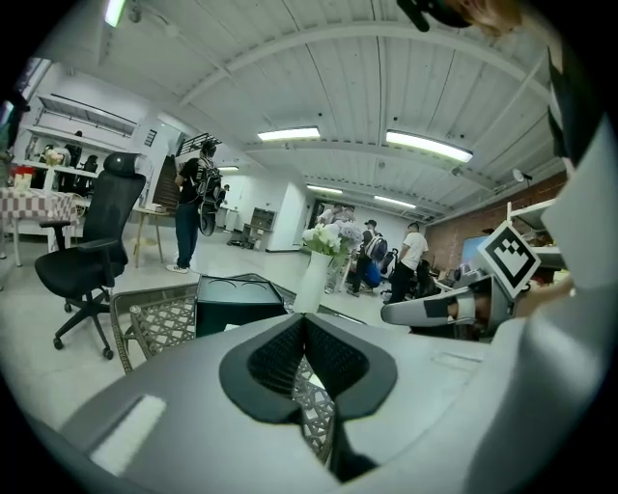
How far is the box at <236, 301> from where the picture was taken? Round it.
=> 0.4 metres
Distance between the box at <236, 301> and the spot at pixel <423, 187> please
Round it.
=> 4.4 metres
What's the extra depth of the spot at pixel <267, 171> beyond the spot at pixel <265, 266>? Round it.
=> 1.4 metres
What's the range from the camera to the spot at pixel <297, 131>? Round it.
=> 2.0 metres
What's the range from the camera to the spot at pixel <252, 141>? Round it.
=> 3.2 metres
